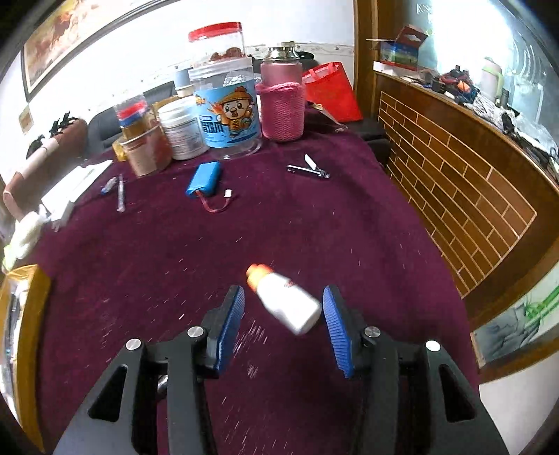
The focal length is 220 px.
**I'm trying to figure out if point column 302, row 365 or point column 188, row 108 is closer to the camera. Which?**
point column 302, row 365

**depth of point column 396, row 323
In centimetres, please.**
roughly 15.0 centimetres

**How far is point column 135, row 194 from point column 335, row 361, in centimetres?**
roughly 36.8 centimetres

